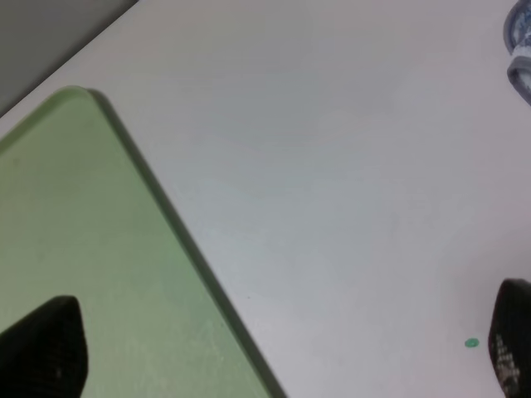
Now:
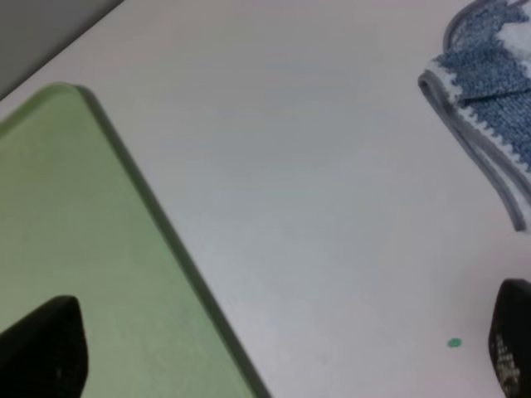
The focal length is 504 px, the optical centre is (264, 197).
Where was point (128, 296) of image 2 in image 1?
[142, 297]
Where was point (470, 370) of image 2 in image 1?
[486, 369]
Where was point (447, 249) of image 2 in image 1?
[462, 248]
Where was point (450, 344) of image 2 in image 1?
[467, 344]
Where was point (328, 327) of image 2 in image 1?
[343, 328]
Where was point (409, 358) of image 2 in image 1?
[425, 358]
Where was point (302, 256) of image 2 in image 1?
[315, 257]
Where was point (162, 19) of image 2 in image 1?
[173, 22]
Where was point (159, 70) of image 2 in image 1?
[171, 72]
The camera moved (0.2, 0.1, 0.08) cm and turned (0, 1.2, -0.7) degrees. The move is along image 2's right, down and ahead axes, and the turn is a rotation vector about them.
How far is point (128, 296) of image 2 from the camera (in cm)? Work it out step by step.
Same point in image 1: (142, 297)
Lens distortion: small
Without the rotation = (142, 297) rotated by (0, -1.2, 0.7) degrees = (130, 296)
Disparity in x = 130 − 128 = 2 px, too small to triangulate
Depth ≈ 43.5 cm
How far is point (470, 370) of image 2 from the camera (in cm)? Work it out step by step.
Same point in image 1: (486, 369)
Lens distortion: small
Without the rotation = (486, 369) rotated by (0, -1.2, 0.7) degrees = (471, 370)
Disparity in x = 471 − 470 = 1 px, too small to triangulate
Depth ≈ 33.7 cm
